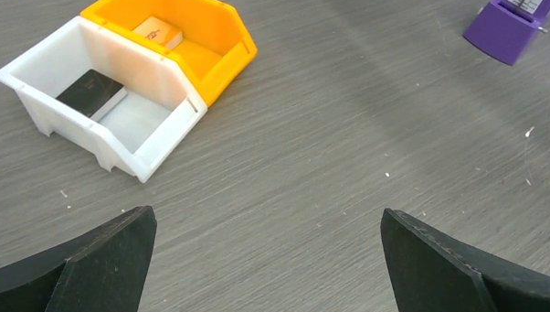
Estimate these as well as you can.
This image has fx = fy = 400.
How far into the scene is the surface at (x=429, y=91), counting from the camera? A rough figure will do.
57 cm
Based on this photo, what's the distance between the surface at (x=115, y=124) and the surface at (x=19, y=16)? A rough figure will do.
25 cm
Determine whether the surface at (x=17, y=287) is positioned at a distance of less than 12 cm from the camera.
yes
